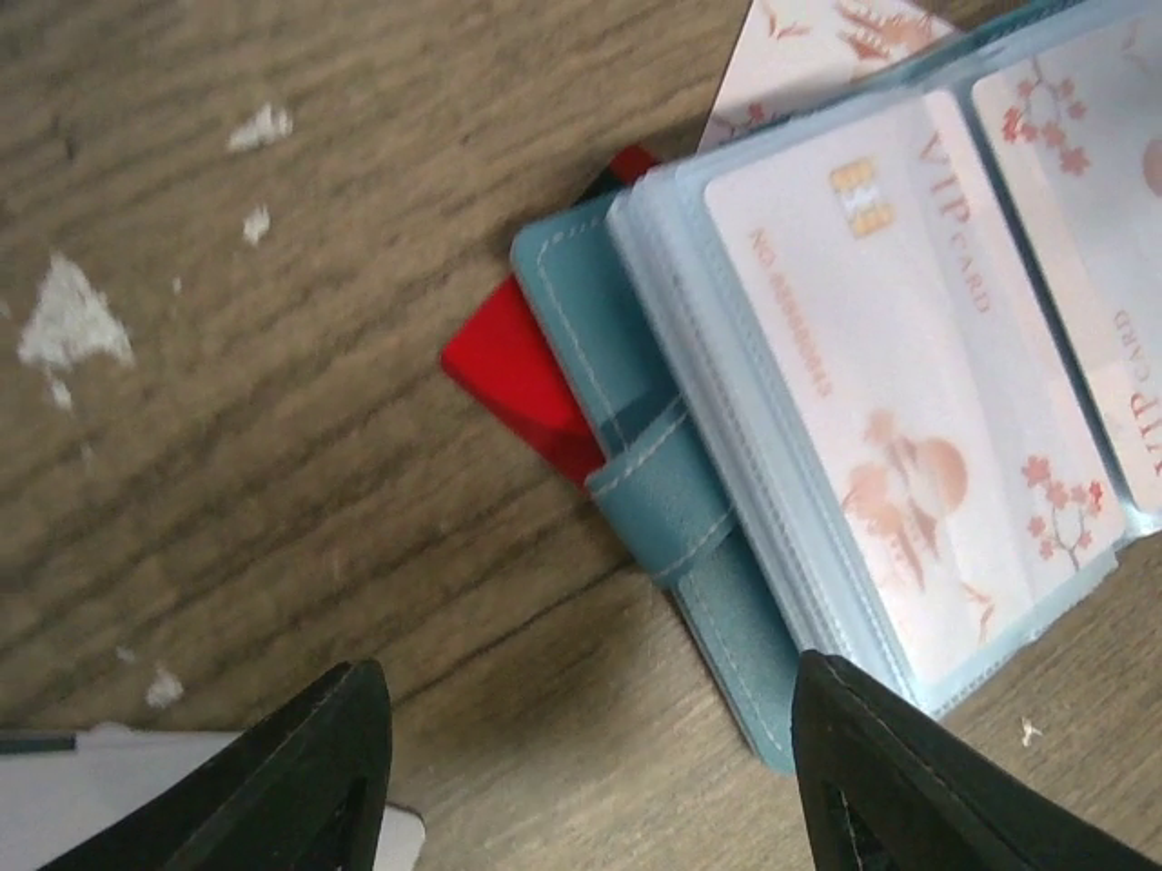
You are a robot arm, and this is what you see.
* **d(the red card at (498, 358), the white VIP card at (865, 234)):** 6 centimeters
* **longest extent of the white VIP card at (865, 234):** 9 centimeters
